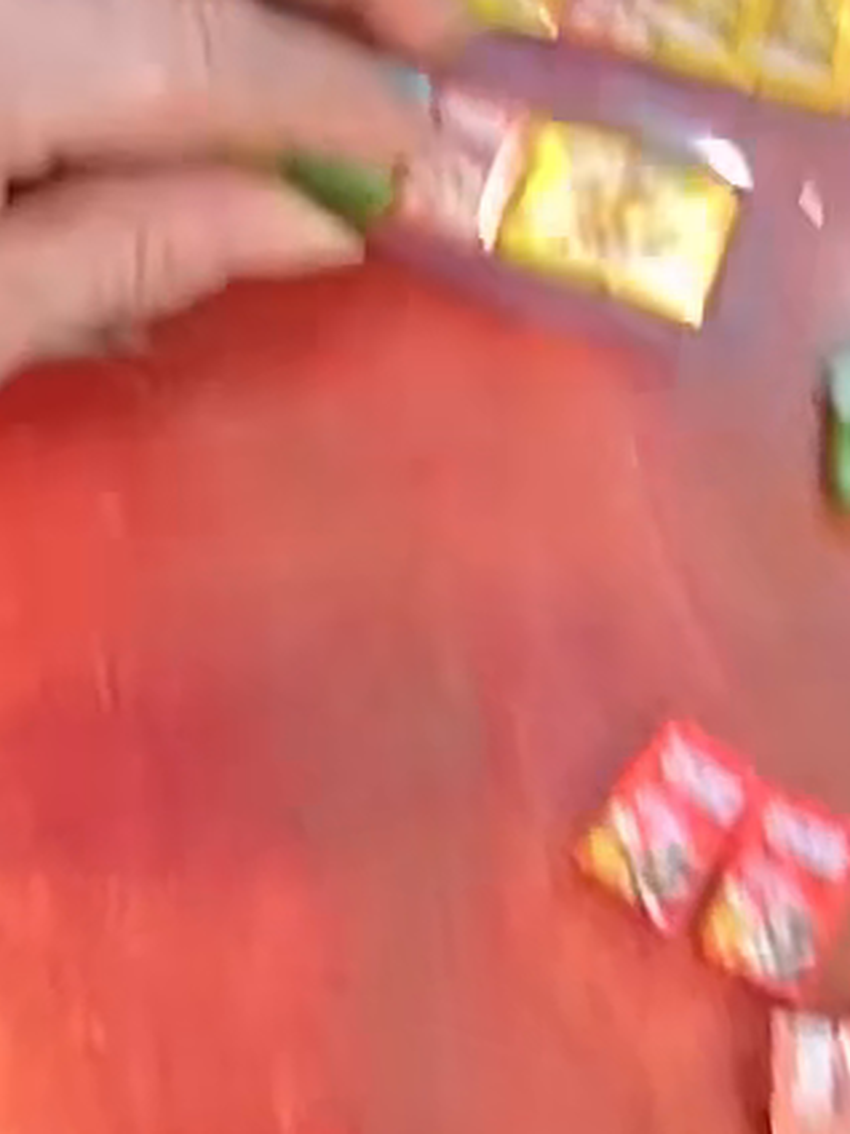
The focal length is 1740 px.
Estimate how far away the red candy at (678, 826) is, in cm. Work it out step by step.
Opposite edges: (719, 741), (619, 898)
Actual size ≈ 2.7 cm
Size in pixels = √((719 - 619)² + (898 - 741)²) = 186 px
Distance = focal length × actual size / size in pixels = 1740 × 2.7 / 186 = 25.3 cm
